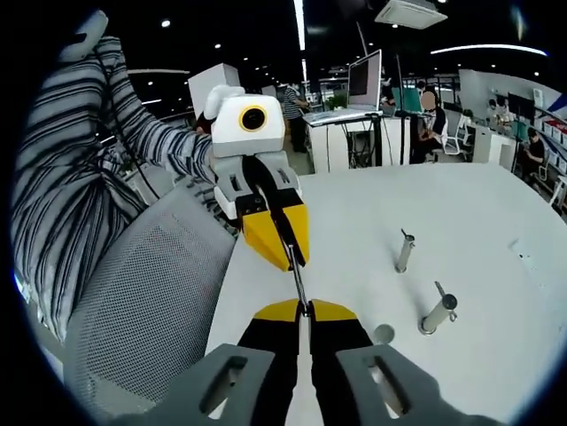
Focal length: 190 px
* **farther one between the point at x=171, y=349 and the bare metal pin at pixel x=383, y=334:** The point at x=171, y=349.
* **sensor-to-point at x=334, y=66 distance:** 140.2 inches.
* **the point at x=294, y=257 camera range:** 4.8 inches.
